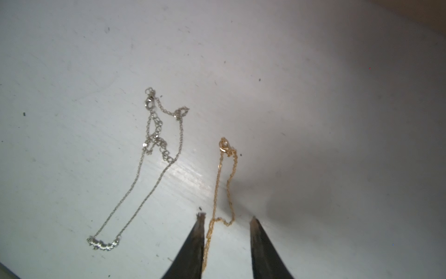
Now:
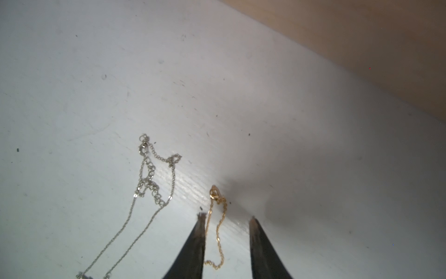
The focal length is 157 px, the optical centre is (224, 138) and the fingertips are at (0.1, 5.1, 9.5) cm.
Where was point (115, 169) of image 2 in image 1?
[121, 127]
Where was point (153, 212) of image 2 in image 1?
[161, 169]
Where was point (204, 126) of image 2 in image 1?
[211, 74]
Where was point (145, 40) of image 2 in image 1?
out of view
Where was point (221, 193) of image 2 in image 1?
[230, 145]
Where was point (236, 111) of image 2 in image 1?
[245, 55]
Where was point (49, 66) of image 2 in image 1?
[50, 23]
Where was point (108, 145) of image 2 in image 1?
[113, 103]
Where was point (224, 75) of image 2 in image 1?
[232, 17]
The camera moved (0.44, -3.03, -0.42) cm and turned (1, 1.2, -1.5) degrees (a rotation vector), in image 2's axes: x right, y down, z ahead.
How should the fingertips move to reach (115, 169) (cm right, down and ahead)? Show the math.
In image 1: (121, 127)
Lens distortion: small
Corrected for the turn = (121, 127) rotated by (-1, -1.2, 1.5) degrees = (117, 127)
Shift in y = 127 - 169 = -42 px
Pixels from centre = 127 - 138 = -11 px
Depth = (focal length × move down - pixels from centre × move ahead) / shift = (157 × (-3.03) - (-11) × (-0.42)) / (-42) = (-475.71 - 4.62) / (-42) = -480.33 / (-42) = 11.4 cm
Right of the camera ≈ -7.9 cm
Down from the camera ≈ 2.1 cm
Offset = (right, down, depth) - fingertips = (-7.9, 2.1, 11.4) - (0.1, 5.1, 9.5) = (-8.0, -3.0, 1.9) cm
Between the fingers? no
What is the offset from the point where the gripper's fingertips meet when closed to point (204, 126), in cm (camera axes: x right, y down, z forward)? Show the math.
In image 1: (211, 74)
Lens distortion: small
Corrected for the turn = (211, 74) rotated by (-1, -1.2, 1.5) degrees = (209, 77)
Shift in y = 77 - 126 = -49 px
Pixels from centre = 77 - 138 = -61 px
Depth = (focal length × move down - pixels from centre × move ahead) / shift = (157 × (-3.03) - (-61) × (-0.42)) / (-49) = (-475.71 - 25.62) / (-49) = -501.33 / (-49) = 10.2 cm
Right of the camera = (x - centre x) × depth / focal length = (204 - 224) × 10.2 / 157 = -1.3 cm
Down from the camera = (y - centre y) × depth / focal length = (126 - 138) × 10.2 / 157 = -0.8 cm
Offset = (right, down, depth) - fingertips = (-1.3, -0.8, 10.2) - (0.1, 5.1, 9.5) = (-1.4, -5.9, 0.7) cm
Between the fingers? no
